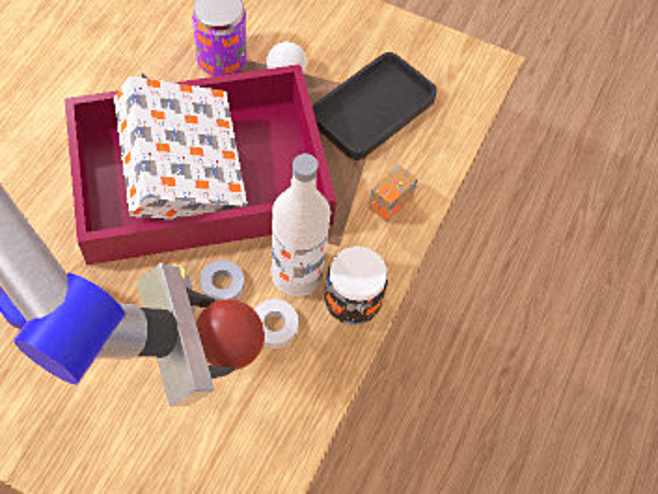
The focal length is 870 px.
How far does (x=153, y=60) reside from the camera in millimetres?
1481

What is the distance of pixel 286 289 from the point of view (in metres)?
1.28

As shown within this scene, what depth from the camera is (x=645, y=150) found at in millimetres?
2251

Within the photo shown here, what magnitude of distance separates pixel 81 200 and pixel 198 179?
0.18m

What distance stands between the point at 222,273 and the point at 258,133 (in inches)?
10.27

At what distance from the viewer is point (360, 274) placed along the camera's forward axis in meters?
1.21

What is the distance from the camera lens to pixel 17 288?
771 mm

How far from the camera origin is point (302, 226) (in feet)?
3.67

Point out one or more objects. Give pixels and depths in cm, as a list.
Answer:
- jar [220,32]: 137.3 cm
- box [178,150]: 125.6 cm

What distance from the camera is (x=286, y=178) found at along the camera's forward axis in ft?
4.54

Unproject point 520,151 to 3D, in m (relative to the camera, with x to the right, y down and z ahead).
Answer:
(0.479, -0.239, 2.225)

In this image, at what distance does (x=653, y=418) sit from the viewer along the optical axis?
1926 mm

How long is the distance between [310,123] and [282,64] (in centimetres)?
14.0

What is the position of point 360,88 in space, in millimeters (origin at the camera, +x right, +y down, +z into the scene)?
(53, -268, 1475)

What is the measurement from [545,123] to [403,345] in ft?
2.39
